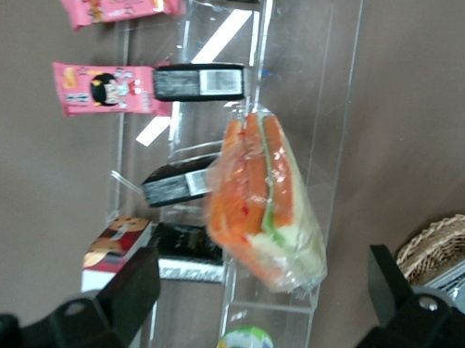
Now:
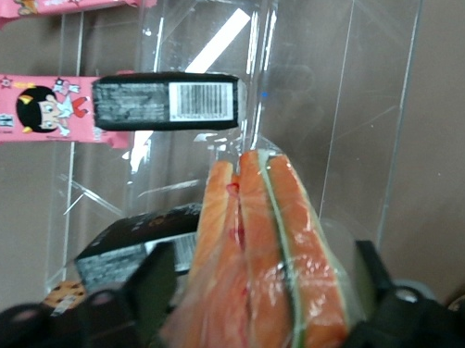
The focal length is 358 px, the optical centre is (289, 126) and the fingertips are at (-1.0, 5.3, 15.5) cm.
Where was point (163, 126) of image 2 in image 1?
[196, 98]
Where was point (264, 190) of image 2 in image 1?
[259, 134]
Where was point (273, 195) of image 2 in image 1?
[264, 137]
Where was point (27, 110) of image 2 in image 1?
[97, 90]
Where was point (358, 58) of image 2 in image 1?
[320, 54]
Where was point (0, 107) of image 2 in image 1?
[79, 88]
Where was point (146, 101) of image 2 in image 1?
[186, 82]
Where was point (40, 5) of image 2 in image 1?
[105, 16]
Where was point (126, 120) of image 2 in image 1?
[173, 94]
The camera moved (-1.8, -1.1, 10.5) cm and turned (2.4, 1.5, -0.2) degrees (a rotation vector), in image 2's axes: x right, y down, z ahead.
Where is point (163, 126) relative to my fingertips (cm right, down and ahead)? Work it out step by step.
In image 1: (196, 98)
Lens distortion: small
With the camera's turn undone = (196, 98) rotated by (-2.4, -1.5, 0.2) degrees = (186, 113)
Parallax in x = 186 - 163 = 23 px
Pixels from centre = 186 - 289 = -103 px
Depth = (focal length * move right - pixels from centre * move ahead) / parallax = (358 * (-1.8) - (-103) * 10.5) / 23 = (-644.4 - (-1081.5)) / 23 = 437.1 / 23 = 19.0 cm
Right of the camera = (x - centre x) * depth / focal length = (163 - 289) * 19.0 / 358 = -6.7 cm
Down from the camera = (y - centre y) * depth / focal length = (126 - 126) * 19.0 / 358 = 0.0 cm
Offset = (right, down, depth) - fingertips = (-6.7, 0.0, 19.0) - (-1.0, 5.3, 15.5) = (-5.7, -5.3, 3.5) cm
Is that point where the fingertips would close? no
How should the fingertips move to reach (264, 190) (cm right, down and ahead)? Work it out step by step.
In image 1: (259, 134)
Lens distortion: small
With the camera's turn undone = (259, 134) rotated by (-2.4, -1.5, 0.2) degrees = (249, 149)
Parallax in y = 149 - 190 = -41 px
Pixels from centre = 149 - 126 = 23 px
Depth = (focal length * move down - pixels from centre * move ahead) / parallax = (358 * (-1.1) - 23 * 10.5) / (-41) = (-393.8 - 241.5) / (-41) = -635.3 / (-41) = 15.5 cm
Right of the camera = (x - centre x) * depth / focal length = (264 - 289) * 15.5 / 358 = -1.1 cm
Down from the camera = (y - centre y) * depth / focal length = (190 - 126) * 15.5 / 358 = 2.8 cm
Offset = (right, down, depth) - fingertips = (-1.1, 2.8, 15.5) - (-1.0, 5.3, 15.5) = (-0.1, -2.5, 0.0) cm
Is that point where the fingertips would close? no
